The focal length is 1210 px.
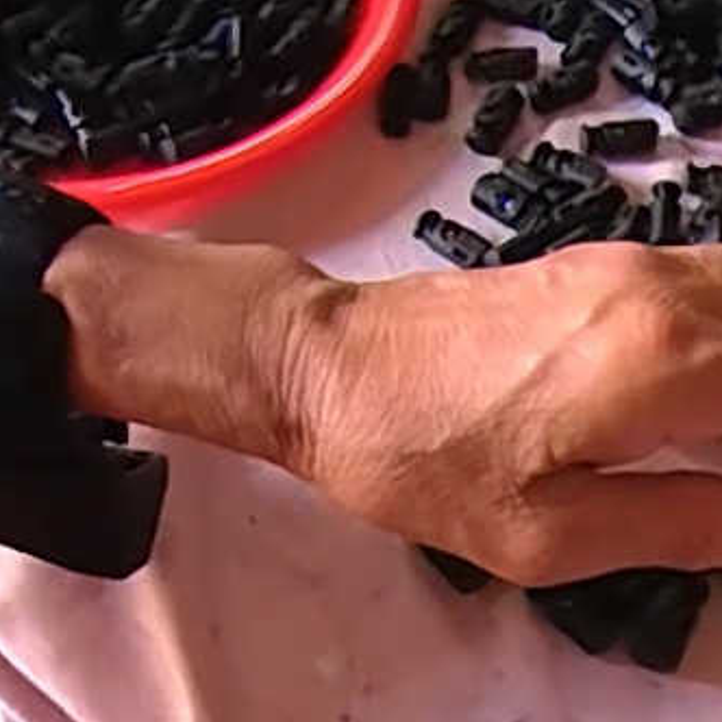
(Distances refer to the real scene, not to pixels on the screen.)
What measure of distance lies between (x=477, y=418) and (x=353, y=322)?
0.04m

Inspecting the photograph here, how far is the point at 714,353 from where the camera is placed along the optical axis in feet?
0.81

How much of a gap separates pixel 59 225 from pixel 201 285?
3.6 centimetres

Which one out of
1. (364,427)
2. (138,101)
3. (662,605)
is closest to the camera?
(364,427)

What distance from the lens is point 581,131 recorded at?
0.44 metres

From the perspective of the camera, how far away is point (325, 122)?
42.5cm

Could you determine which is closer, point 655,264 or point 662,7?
point 655,264

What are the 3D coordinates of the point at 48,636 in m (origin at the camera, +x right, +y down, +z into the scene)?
(-0.086, 0.075, 0.332)

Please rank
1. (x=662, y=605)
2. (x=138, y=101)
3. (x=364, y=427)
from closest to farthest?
(x=364, y=427), (x=662, y=605), (x=138, y=101)

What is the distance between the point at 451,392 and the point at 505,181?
175 mm

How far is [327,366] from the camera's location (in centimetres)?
26.7

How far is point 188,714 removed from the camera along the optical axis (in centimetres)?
31.5

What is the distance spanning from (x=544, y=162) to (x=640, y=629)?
170mm

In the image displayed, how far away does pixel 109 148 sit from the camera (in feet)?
1.40

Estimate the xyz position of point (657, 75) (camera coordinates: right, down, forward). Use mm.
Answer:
(109, -105, 443)

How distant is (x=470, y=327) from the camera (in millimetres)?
265

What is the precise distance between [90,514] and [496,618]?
0.12m

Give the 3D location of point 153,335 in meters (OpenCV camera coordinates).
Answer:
(-0.046, -0.006, 0.267)

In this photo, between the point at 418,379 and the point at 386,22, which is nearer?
the point at 418,379

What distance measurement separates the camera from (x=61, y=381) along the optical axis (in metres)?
0.28

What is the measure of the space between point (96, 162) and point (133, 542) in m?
0.16

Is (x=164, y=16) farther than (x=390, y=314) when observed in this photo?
Yes

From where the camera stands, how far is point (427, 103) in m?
0.45
